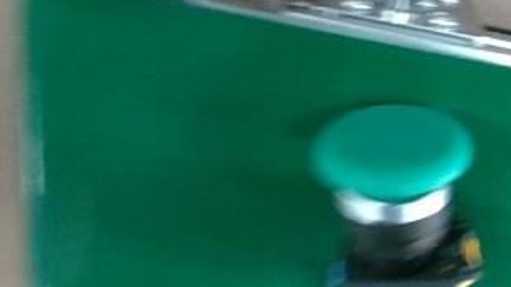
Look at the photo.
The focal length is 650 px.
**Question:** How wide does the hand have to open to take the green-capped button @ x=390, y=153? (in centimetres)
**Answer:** 2.7 centimetres

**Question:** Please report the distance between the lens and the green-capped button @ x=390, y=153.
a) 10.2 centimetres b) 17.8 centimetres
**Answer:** b) 17.8 centimetres

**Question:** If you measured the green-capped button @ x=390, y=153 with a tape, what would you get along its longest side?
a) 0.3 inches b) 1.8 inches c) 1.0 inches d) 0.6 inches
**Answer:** b) 1.8 inches

